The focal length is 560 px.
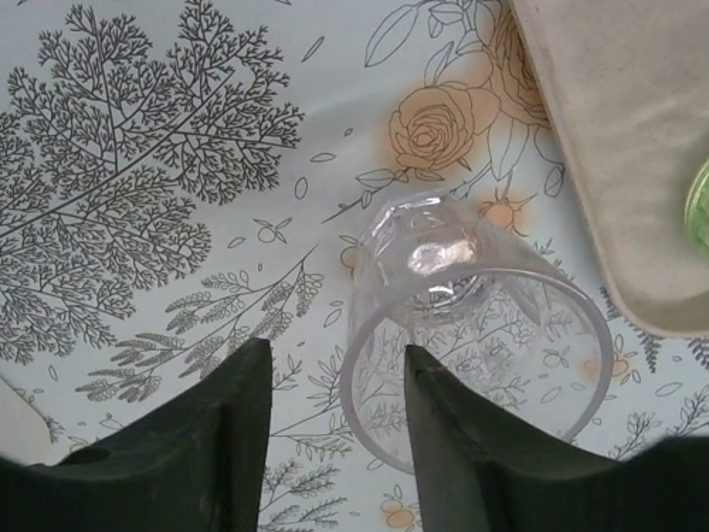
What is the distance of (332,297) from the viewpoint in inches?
7.86

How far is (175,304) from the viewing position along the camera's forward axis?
0.197 meters

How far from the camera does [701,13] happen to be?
16.0 centimetres

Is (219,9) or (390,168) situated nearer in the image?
(219,9)

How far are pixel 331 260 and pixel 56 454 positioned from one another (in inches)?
5.83

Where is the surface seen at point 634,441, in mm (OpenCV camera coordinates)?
(121, 76, 241)

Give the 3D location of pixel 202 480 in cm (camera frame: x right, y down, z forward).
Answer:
(-1.9, 2.7, 6.9)

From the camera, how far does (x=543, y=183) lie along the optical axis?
0.184 meters

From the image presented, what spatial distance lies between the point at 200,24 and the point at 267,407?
0.108 metres

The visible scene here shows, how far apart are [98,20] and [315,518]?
21.8cm

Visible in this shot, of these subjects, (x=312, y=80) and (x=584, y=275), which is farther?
(x=584, y=275)

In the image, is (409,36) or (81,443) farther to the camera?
(81,443)

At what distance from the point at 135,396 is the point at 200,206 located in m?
0.087

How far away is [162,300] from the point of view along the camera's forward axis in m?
0.196

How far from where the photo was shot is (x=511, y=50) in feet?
0.543

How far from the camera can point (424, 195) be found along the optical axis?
184 millimetres

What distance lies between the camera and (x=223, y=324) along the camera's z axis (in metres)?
0.202
